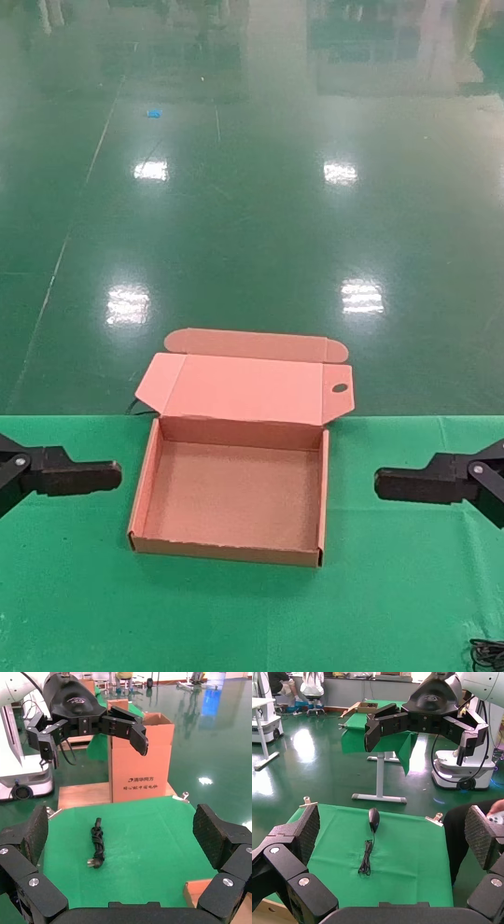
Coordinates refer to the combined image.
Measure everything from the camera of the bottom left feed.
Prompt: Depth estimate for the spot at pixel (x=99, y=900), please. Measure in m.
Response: approx. 0.554 metres

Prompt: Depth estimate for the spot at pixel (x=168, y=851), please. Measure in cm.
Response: approx. 69.2 centimetres

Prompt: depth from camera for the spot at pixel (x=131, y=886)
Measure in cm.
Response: approx. 58.9 centimetres

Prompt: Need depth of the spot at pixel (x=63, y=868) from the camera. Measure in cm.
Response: approx. 63.0 centimetres

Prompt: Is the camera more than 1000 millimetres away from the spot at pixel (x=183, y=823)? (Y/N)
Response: N

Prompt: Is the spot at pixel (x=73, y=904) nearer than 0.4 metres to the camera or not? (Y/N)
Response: N

